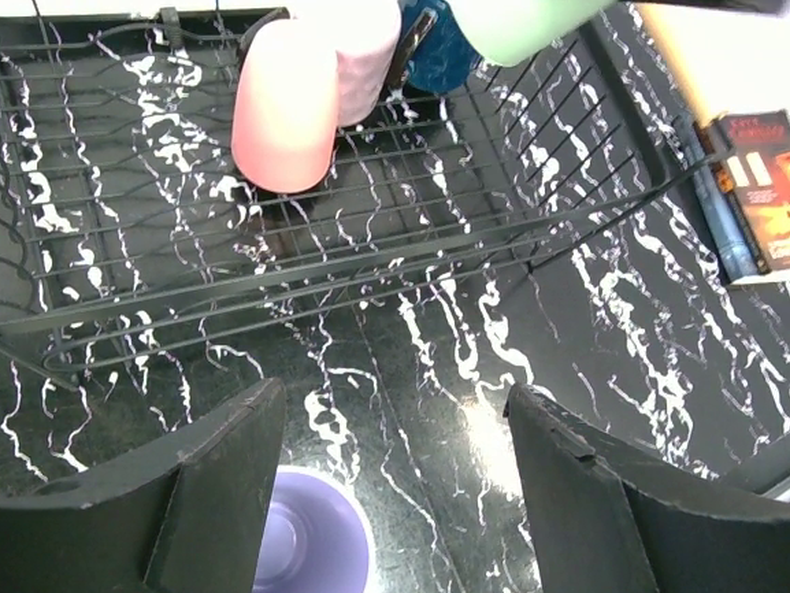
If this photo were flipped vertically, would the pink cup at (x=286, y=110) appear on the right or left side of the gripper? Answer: left
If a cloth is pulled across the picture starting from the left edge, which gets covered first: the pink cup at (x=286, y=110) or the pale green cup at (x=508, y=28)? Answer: the pink cup
